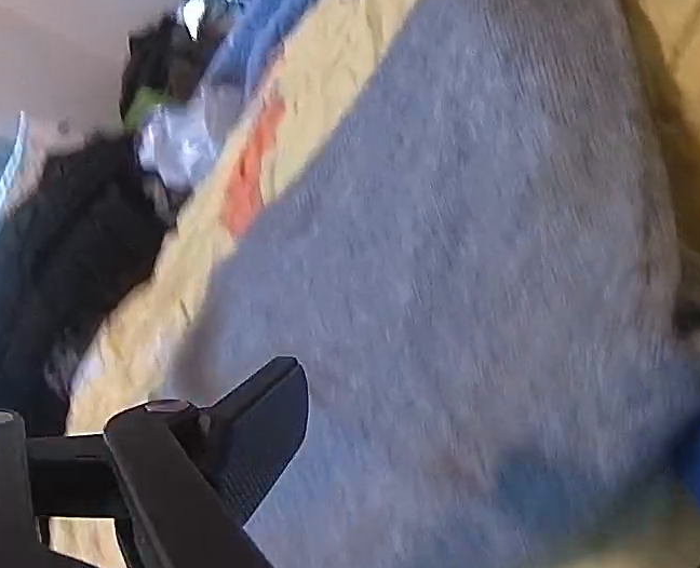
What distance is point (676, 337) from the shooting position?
12.1 cm

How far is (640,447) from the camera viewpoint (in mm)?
121

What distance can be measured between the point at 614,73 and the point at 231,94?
816mm

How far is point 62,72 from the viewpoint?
2893mm

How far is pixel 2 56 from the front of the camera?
2783mm

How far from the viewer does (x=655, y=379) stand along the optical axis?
0.120 meters

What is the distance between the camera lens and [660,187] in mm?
154

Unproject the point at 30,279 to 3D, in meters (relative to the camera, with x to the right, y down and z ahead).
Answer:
(-0.416, 0.003, 0.990)

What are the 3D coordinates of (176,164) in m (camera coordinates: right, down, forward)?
(-0.210, -0.138, 0.945)

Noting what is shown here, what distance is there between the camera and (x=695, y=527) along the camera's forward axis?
12.2cm

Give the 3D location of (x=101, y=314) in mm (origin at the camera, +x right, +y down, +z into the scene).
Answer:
(-313, 43, 977)

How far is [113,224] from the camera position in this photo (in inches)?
38.62

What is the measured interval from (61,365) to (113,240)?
0.577 ft

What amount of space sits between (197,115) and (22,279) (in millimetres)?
321

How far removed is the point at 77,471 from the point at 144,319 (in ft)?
2.353

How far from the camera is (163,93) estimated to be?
2538mm
